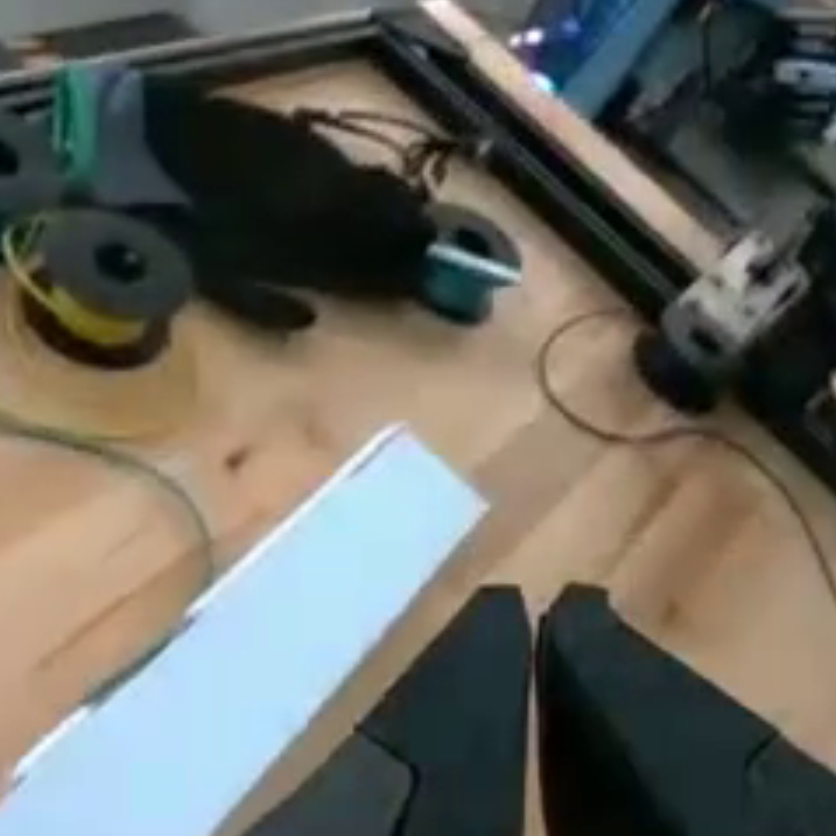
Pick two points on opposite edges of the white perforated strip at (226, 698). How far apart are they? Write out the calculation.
Physical span ≈ 5.2 cm
Edges: (171, 638), (280, 756)
Span in pixels = √((280 − 171)² + (756 − 638)²) = 161 px
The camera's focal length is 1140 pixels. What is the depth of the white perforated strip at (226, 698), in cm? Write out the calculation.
Distance = focal length × physical span ÷ span in pixels = 1140 × 5.2 ÷ 161 = 36.8 cm
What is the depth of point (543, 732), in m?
0.094
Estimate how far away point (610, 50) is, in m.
2.438
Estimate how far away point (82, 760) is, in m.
0.329
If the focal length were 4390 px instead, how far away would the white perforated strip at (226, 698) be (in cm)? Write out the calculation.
Distance = focal length × physical span ÷ span in pixels = 4390 × 5.2 ÷ 161 = 141.8 cm
